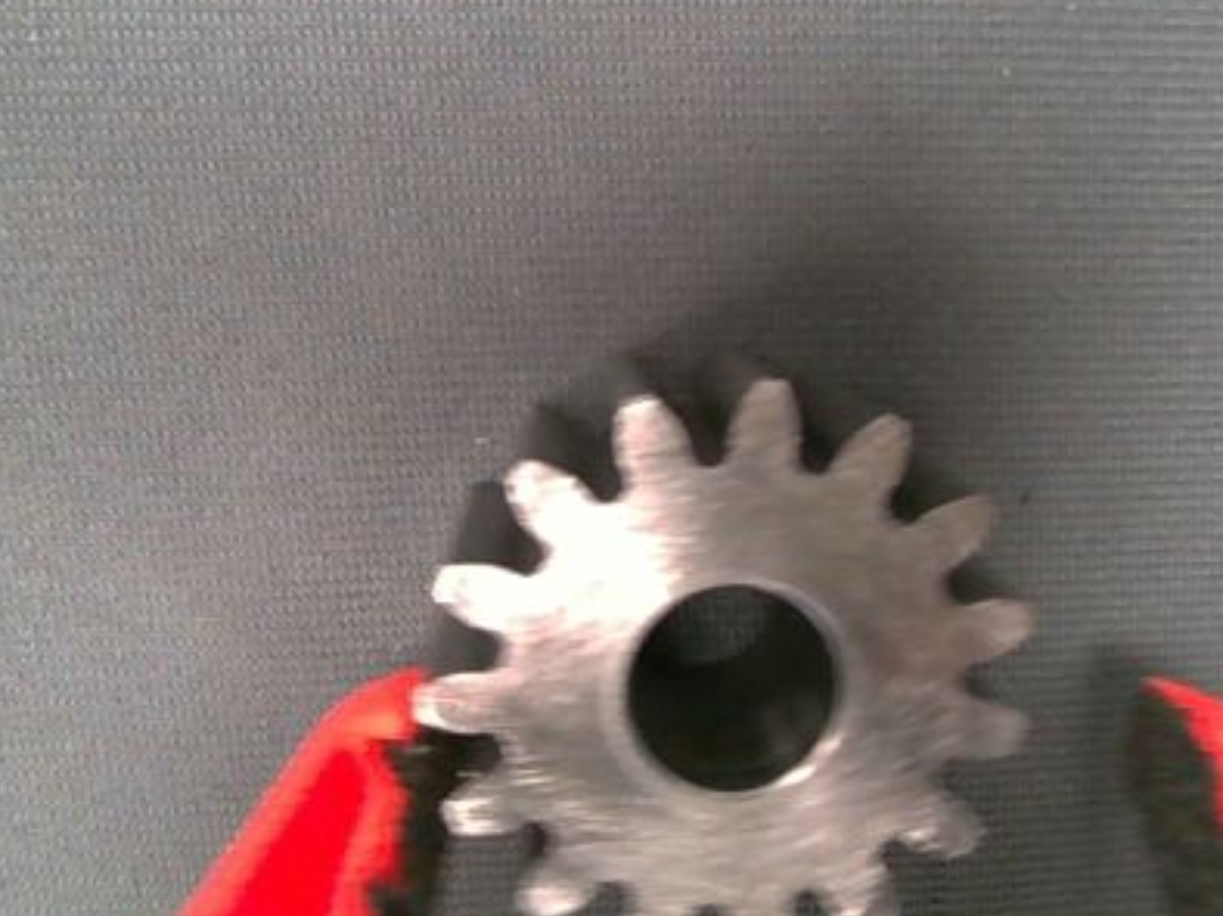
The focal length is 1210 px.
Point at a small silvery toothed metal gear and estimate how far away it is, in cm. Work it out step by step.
Pixel: (814, 544)
Endpoints: (716, 907), (730, 420)
Span in the image = sqrt((730 - 716)^2 + (907 - 420)^2) = 487 px
True span ≈ 3.4 cm
Distance from the camera = focal length * true span / span in the image = 1210 * 3.4 / 487 = 8.4 cm
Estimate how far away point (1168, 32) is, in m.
0.100
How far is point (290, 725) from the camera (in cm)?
10.3
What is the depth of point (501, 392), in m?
0.099
